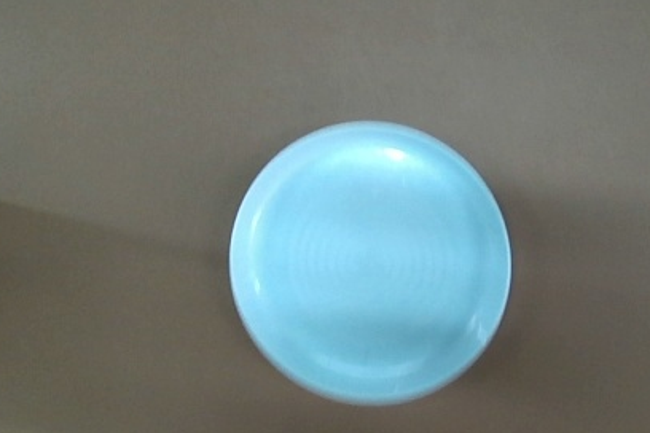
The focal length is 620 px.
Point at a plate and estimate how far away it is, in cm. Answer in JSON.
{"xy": [370, 247], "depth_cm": 41.4}
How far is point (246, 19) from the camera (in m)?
0.399
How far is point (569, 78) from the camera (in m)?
0.379
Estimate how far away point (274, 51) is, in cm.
40.0
